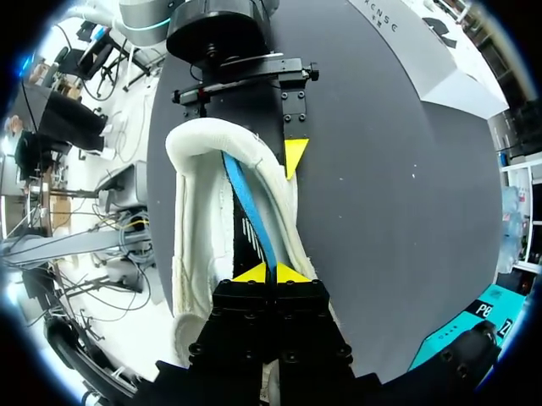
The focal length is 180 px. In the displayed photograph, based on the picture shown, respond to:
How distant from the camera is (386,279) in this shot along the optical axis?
0.552 feet

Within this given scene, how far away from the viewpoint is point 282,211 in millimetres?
113

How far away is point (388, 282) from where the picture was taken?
0.168 metres

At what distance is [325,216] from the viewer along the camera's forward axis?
0.588 feet

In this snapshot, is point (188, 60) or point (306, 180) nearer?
point (188, 60)

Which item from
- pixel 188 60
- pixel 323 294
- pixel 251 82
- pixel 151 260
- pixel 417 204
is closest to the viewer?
pixel 323 294

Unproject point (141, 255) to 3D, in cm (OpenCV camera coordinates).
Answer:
(-73.0, 31.4, 76.3)

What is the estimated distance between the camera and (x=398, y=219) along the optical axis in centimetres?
16.9

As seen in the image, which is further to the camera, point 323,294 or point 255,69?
point 255,69

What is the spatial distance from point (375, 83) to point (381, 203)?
0.163 meters

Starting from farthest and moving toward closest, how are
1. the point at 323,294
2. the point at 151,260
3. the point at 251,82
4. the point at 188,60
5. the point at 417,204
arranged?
the point at 151,260 > the point at 417,204 > the point at 251,82 > the point at 188,60 > the point at 323,294

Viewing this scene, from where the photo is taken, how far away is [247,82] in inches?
5.44

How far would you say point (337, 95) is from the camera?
0.180 m

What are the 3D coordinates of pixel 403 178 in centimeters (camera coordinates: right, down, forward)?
(15.5, -2.5, 17.0)

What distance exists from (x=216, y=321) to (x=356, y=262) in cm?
16.3

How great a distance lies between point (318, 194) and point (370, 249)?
0.284ft

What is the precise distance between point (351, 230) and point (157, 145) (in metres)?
0.268

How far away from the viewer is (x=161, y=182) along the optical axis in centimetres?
20.2

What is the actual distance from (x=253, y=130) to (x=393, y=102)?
0.621 feet

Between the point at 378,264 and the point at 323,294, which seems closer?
the point at 323,294

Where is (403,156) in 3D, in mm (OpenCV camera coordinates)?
(158, -51, 170)

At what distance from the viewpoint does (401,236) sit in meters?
0.168

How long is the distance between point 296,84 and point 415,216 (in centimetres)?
19.7
